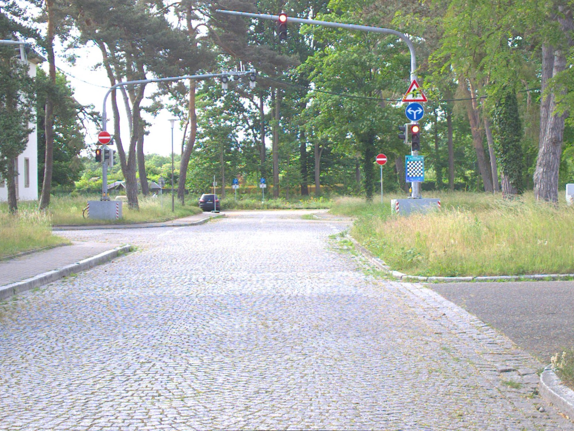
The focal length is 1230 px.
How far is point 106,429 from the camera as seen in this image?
769 cm

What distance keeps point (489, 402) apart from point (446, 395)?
35 centimetres

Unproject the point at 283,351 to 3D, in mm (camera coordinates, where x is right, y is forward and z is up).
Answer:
(-31, 11361, -1247)

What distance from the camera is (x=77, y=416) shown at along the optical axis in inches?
325

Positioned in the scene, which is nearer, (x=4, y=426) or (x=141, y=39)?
(x=4, y=426)

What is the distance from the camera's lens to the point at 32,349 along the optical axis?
11.9 metres

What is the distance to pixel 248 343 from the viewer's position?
11890 millimetres

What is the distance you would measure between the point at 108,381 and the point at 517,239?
13653mm

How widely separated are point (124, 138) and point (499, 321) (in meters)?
44.0

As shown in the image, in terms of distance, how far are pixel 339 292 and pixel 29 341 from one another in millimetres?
6046

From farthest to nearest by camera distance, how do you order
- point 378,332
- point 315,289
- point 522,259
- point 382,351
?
point 522,259 → point 315,289 → point 378,332 → point 382,351

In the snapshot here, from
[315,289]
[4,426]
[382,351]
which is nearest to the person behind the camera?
[4,426]

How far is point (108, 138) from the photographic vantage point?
2217 inches

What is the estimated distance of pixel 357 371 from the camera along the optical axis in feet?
33.5

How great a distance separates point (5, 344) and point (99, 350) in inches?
52.3

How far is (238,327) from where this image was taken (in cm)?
1317

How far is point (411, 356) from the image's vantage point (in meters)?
11.1

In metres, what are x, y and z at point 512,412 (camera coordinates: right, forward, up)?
(1.60, 8.71, -1.38)

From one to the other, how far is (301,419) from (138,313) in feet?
23.3

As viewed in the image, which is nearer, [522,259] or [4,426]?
[4,426]

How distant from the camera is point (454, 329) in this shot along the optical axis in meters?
13.7

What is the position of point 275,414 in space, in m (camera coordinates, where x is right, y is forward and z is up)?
(-0.08, 8.19, -1.32)

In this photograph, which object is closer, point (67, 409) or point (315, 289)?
point (67, 409)
